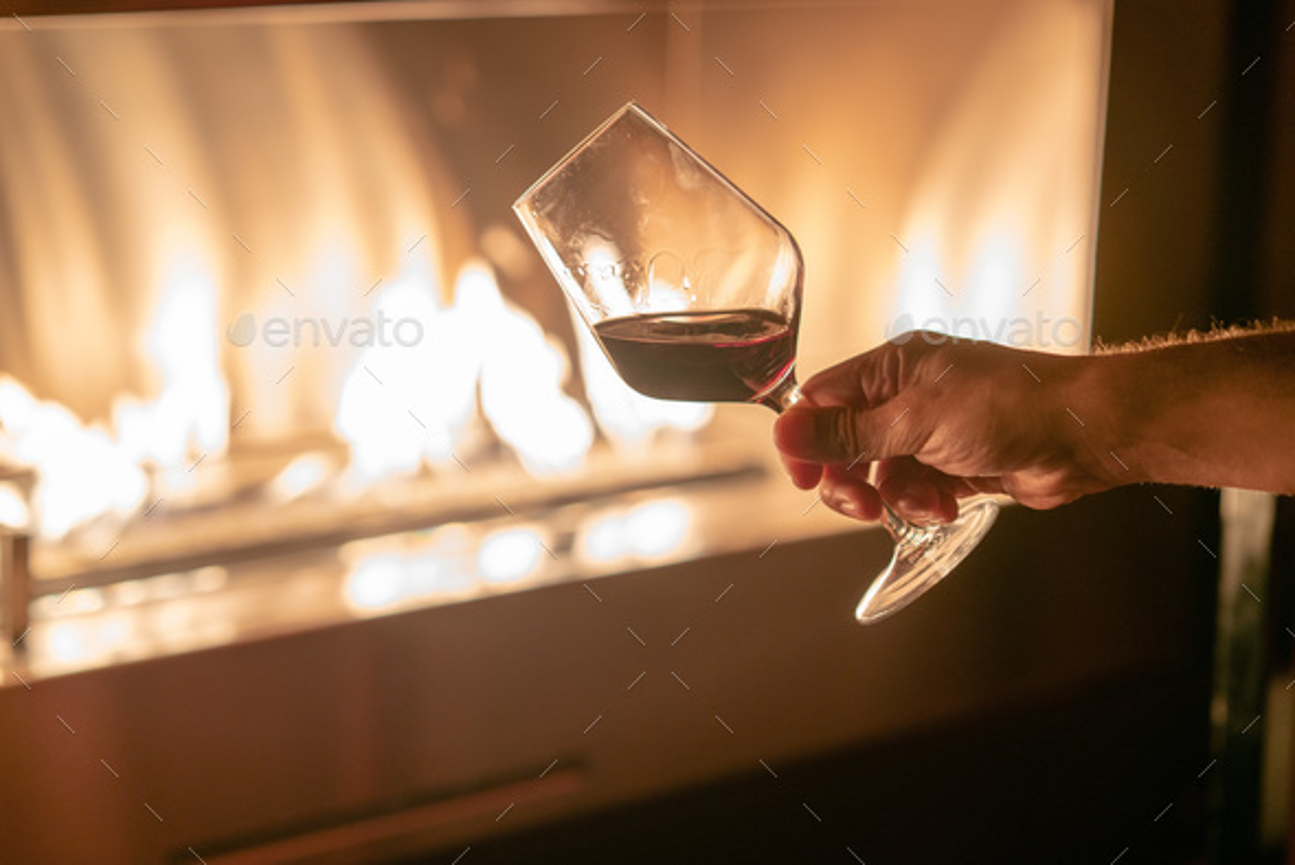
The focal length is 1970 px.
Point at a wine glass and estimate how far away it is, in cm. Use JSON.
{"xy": [699, 301], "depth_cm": 73.7}
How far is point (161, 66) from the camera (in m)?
1.079
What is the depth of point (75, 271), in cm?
108.3
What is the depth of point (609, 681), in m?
1.041
